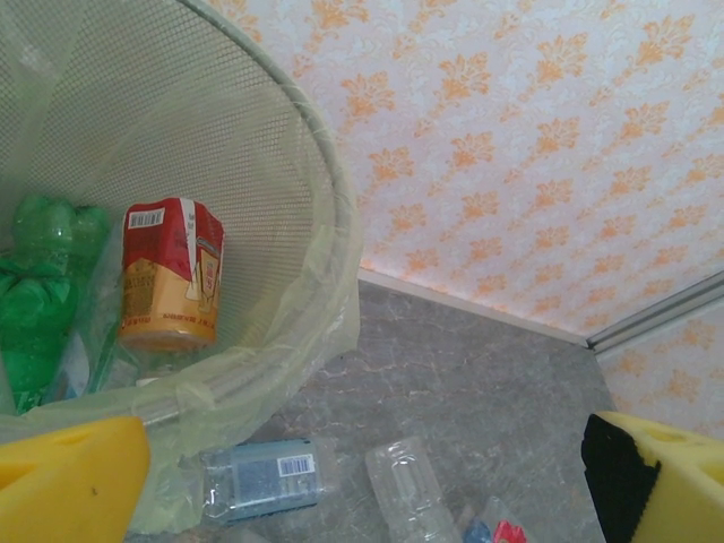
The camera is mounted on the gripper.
Estimate, in the real 3D scene, the distance from point x=591, y=60 to point x=27, y=391. Spell it out.
fifty-four centimetres

I'm trying to tell which is farther from the camera, point x=206, y=325 or point x=591, y=60.
point x=591, y=60

how far away is point x=27, y=391 from the camera in this shot
Spell it out.
twenty-eight centimetres

What depth does the camera see point x=299, y=66 at? Spell it out.
forty-one centimetres

